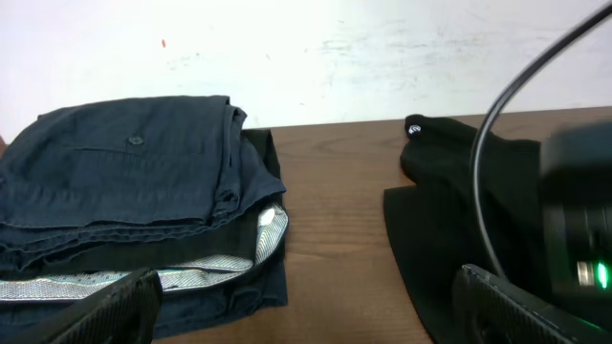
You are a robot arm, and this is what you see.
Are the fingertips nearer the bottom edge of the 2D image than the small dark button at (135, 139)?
Yep.
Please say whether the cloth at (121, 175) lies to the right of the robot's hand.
Nope.
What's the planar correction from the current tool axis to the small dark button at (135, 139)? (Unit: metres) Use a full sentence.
To line the gripper up with the small dark button at (135, 139) in its own frame, it should move 0.180 metres to the left and 0.039 metres down.
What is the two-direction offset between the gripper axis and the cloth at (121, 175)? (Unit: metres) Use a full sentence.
To line the gripper up with the cloth at (121, 175) in its own frame, it should move 0.175 metres to the left and 0.058 metres down.
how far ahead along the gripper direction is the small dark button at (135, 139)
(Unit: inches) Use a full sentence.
Ignoring sideways offset, the small dark button at (135, 139) is ahead of the fingertips along the tool axis by 9.1 inches.
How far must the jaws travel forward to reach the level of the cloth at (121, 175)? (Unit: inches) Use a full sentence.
The fingertips would draw level with the cloth at (121, 175) after a forward move of 7.4 inches.
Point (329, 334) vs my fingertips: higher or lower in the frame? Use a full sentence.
In the frame, point (329, 334) appears lower than the fingertips.
